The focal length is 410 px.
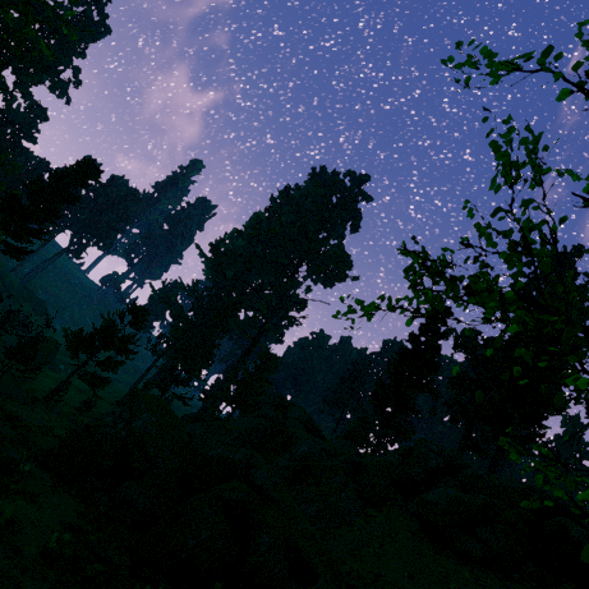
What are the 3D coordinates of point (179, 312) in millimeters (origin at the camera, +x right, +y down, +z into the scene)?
(-19844, 3057, 68881)

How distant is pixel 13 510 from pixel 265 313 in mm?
50943

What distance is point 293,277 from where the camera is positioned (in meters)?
73.4

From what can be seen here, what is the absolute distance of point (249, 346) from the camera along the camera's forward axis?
67771mm

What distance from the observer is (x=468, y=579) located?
16064 mm

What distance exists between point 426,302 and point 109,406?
6640 centimetres

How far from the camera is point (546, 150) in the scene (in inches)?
167

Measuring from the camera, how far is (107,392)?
68.5 meters

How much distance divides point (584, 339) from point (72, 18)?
92.8 m

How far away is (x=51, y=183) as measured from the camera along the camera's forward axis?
139 ft

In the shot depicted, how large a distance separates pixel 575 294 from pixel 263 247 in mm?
67546

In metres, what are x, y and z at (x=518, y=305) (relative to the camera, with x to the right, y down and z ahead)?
(1.82, 0.09, 3.46)

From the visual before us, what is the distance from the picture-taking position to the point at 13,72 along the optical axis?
2733 inches

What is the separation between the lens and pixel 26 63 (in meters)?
62.1

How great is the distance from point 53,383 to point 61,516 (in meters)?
49.5

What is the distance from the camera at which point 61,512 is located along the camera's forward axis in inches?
528

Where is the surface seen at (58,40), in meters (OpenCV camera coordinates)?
(-43.84, -46.98, 72.64)
